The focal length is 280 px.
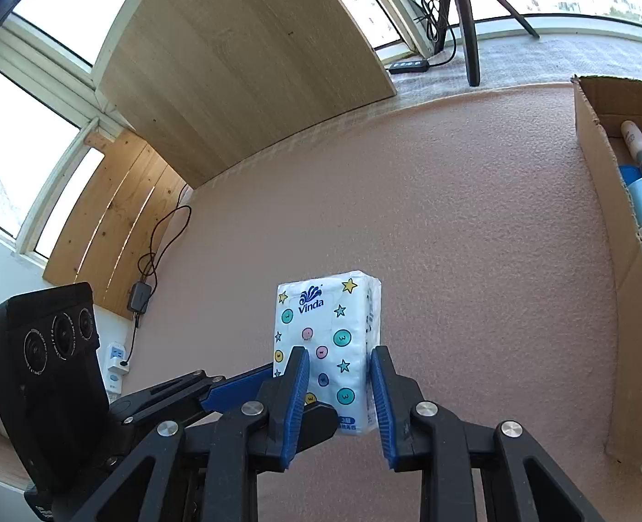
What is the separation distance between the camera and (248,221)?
39.9 cm

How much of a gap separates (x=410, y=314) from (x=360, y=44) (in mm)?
336

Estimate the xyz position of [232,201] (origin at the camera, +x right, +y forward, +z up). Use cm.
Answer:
(-15.5, 47.3, 10.5)

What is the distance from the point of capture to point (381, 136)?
306 mm

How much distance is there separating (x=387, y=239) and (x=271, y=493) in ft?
0.821

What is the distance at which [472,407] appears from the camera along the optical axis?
0.138 m

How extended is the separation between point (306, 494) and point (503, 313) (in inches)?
7.93

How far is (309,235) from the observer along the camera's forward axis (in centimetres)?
30.0

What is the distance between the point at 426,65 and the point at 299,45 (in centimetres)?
18.3

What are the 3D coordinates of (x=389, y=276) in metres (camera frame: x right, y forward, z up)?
(0.054, 0.219, -0.012)

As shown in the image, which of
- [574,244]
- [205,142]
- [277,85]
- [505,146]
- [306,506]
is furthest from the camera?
[205,142]

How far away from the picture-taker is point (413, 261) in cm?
21.2

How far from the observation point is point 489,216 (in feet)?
0.611

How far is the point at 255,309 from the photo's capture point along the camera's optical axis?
0.991 ft

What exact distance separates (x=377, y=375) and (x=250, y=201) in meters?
0.380

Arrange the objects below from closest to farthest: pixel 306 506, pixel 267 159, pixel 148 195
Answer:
pixel 306 506 < pixel 267 159 < pixel 148 195

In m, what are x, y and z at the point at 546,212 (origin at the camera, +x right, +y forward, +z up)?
(0.164, 0.157, 0.039)

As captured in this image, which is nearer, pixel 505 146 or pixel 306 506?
pixel 306 506

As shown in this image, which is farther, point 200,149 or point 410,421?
point 200,149

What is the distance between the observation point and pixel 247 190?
0.454 meters

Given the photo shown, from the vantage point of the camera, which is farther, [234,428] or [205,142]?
[205,142]

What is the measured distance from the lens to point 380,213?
254 millimetres

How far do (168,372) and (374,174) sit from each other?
40.5 centimetres
